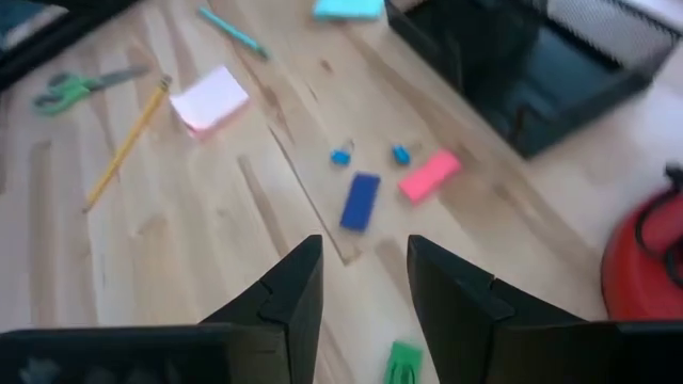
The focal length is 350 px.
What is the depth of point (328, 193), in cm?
29.6
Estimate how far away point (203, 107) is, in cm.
38.6
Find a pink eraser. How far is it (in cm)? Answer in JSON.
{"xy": [425, 179], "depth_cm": 26.8}
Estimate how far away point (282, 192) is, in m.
0.310
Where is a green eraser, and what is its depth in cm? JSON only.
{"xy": [403, 364], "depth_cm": 21.9}
